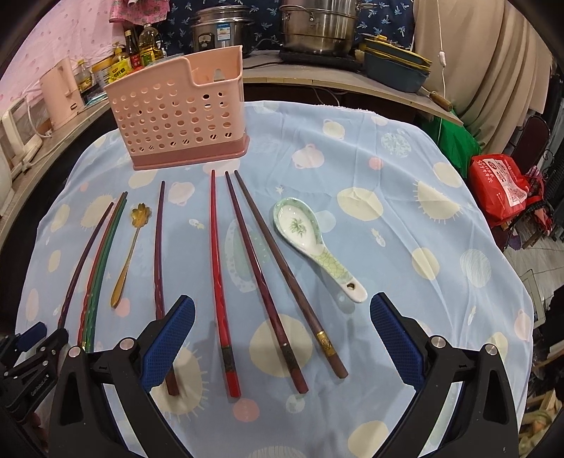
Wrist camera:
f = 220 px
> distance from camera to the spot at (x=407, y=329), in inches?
3.0 inches
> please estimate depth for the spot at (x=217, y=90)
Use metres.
0.194 metres
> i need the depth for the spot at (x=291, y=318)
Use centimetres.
15.6 centimetres
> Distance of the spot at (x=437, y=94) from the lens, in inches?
19.8 inches
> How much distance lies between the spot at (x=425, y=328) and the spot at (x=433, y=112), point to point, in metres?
0.623 metres
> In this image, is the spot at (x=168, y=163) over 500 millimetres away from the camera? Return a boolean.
False
